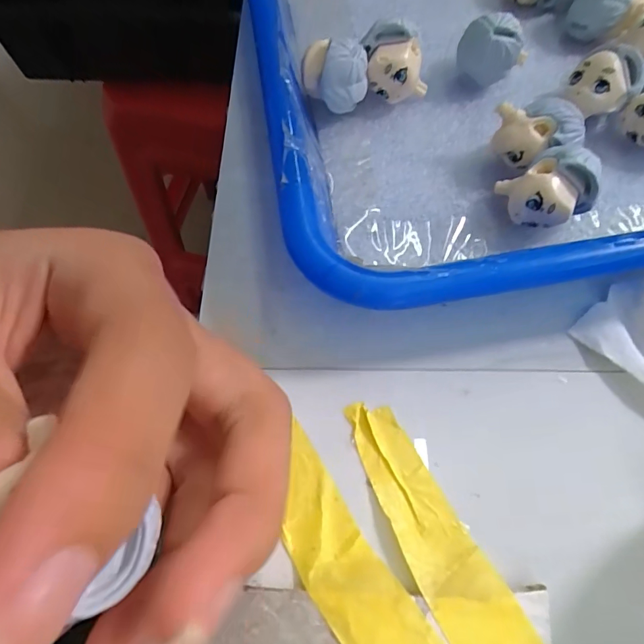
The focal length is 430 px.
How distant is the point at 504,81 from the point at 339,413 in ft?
0.485

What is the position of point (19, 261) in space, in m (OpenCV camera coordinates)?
(-0.065, -0.013, 0.092)

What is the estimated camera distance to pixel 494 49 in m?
0.160

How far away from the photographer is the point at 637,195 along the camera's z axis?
0.514ft

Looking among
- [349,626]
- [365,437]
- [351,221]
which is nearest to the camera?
[349,626]

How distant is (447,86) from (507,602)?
181mm

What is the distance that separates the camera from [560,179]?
133 millimetres

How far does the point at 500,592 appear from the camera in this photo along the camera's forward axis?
0.109 m

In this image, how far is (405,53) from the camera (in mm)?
156

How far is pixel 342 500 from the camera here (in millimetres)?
121

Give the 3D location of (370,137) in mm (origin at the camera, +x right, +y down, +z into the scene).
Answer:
(19, -71, 165)

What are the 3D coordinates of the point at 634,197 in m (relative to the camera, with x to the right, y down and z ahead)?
(0.114, -0.045, 0.156)

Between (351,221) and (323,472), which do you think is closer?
(323,472)

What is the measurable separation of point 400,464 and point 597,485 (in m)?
0.058

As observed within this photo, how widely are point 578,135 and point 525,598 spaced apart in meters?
0.139

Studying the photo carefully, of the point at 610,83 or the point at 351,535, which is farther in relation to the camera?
the point at 610,83

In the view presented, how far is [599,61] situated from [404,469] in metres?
0.157

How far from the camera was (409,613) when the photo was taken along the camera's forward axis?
0.107 metres

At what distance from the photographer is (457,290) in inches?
4.72

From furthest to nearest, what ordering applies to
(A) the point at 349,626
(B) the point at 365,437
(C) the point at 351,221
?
(C) the point at 351,221 > (B) the point at 365,437 > (A) the point at 349,626

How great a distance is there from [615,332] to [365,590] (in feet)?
0.359

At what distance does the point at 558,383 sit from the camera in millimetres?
137

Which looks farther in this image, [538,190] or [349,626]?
[538,190]
